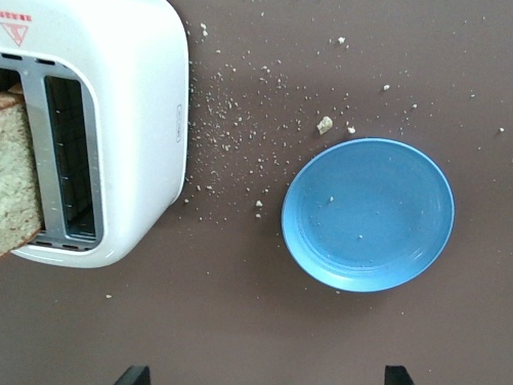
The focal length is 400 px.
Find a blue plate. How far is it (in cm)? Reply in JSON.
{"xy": [369, 209], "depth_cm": 47.4}
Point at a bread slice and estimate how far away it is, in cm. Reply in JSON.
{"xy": [2, 215], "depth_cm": 28.5}
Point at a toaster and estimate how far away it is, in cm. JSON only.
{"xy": [93, 45], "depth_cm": 25.7}
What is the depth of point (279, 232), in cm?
49.7
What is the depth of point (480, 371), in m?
0.59
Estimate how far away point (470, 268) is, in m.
0.51
